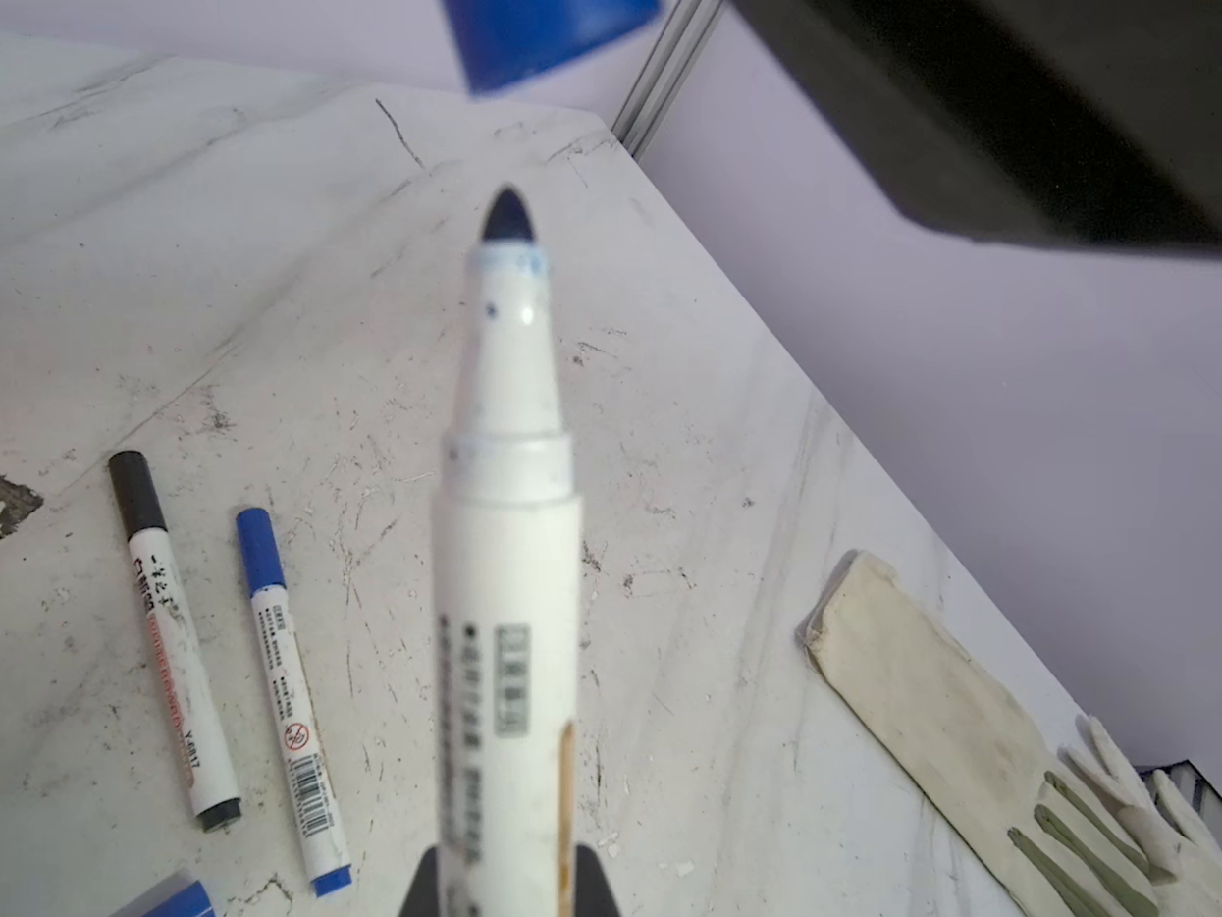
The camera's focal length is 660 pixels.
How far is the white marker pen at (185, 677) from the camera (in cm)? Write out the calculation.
Real size ≈ 13.7 cm
Edges: (130, 450), (222, 825)
Apparent size = √((222 − 130)² + (825 − 450)²) = 386 px
Depth = focal length × real size ÷ apparent size = 660 × 13.7 ÷ 386 = 23.4 cm
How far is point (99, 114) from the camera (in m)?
0.36
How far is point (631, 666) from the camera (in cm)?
33.1
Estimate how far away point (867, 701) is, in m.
0.39
